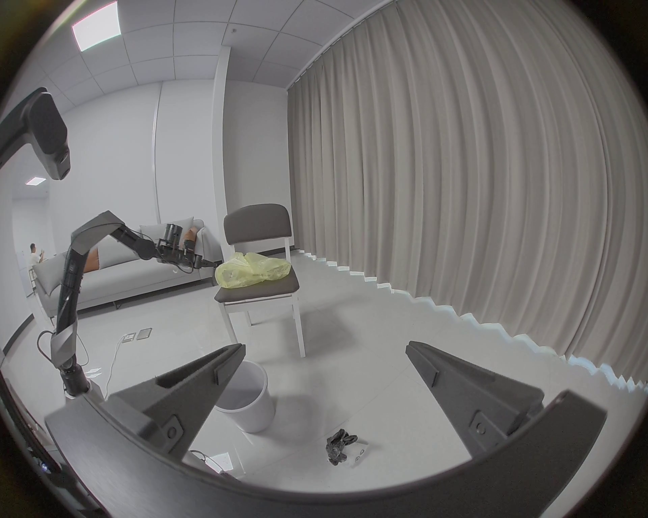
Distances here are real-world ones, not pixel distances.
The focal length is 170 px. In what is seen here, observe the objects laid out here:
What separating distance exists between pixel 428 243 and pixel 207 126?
9.669 feet

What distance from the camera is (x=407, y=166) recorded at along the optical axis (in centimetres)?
117.6

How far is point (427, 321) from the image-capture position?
1068 mm

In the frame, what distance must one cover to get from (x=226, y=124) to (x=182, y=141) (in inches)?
28.26

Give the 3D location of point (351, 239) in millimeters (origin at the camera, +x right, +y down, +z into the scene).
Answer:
(312, -221, 1886)

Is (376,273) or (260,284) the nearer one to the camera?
(260,284)

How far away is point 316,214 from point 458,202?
1712 mm

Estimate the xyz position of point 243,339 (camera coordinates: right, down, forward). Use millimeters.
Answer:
(-512, 513, 1016)

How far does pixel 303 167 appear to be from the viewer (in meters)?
2.38

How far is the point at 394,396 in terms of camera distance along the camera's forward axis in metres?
0.61

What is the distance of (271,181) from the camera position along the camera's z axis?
263.9 centimetres

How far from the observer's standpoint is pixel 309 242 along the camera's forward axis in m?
2.65

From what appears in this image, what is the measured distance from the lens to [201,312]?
1.29m

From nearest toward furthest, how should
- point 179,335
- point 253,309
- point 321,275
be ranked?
point 253,309
point 179,335
point 321,275

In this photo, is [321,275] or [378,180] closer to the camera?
[378,180]

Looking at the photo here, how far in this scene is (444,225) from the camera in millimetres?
1071

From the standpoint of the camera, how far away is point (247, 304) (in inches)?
28.33

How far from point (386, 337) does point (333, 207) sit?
5.139 ft

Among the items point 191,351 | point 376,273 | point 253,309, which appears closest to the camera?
point 253,309

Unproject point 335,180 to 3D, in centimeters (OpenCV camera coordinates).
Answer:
(14.5, -90.0, 188.5)

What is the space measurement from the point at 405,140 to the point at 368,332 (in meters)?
1.43

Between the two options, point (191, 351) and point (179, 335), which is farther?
point (179, 335)

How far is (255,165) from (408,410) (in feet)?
10.38
